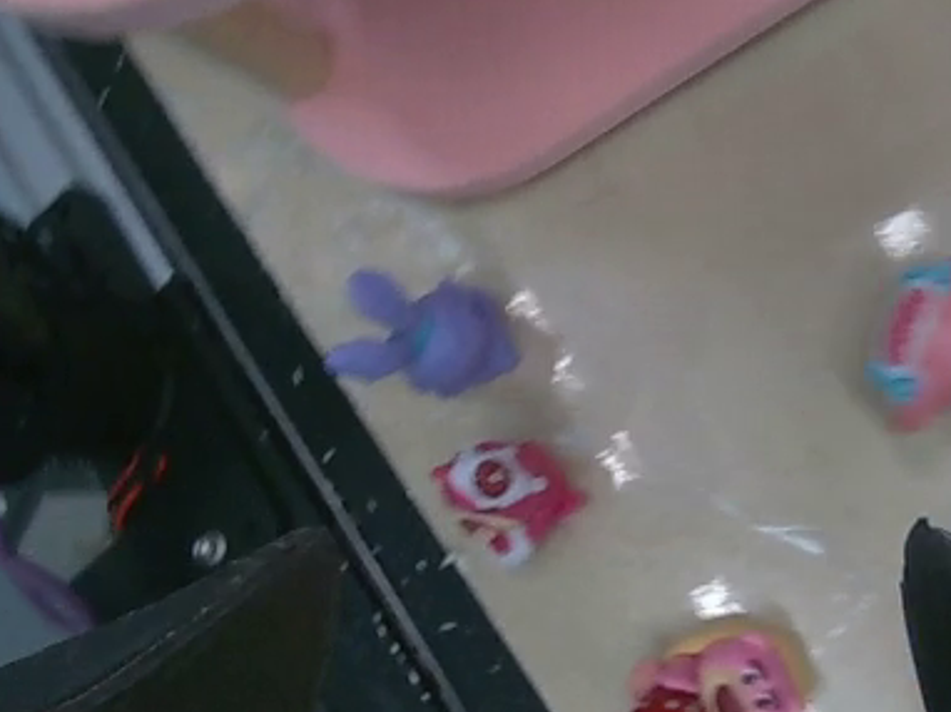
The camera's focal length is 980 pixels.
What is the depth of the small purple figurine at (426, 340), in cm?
35.8
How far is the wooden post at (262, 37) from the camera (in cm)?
37.1
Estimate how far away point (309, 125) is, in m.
0.397
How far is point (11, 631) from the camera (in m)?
0.477
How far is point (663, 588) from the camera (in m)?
0.376
